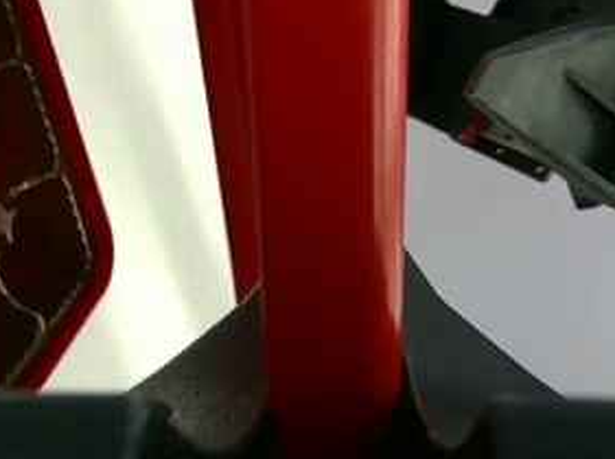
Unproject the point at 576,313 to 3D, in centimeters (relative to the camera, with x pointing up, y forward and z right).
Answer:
(-8.8, 90.3, 28.4)

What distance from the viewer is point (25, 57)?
0.960ft

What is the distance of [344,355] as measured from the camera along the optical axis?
7.6cm

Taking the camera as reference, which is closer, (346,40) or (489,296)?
(346,40)

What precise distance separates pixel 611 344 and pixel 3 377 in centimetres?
77.1

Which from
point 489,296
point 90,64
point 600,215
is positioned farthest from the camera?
point 489,296

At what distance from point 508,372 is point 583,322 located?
0.87 meters

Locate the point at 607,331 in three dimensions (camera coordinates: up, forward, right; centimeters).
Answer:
(-10.7, 91.0, 31.9)

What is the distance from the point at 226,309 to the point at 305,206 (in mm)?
556

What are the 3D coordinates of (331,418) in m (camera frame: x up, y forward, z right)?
(-0.017, 0.079, 0.002)

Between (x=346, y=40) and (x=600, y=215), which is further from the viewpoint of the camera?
(x=600, y=215)

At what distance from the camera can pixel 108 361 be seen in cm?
44.4

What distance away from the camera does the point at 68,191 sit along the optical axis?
1.051ft

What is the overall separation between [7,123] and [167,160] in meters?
0.25

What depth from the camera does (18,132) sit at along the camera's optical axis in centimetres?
29.2

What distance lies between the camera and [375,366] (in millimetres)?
77

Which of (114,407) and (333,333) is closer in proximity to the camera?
(114,407)

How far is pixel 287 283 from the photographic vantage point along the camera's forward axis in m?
0.07

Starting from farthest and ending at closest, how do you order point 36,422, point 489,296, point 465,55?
1. point 489,296
2. point 465,55
3. point 36,422

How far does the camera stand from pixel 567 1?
326 millimetres

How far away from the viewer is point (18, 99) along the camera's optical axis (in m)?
0.29
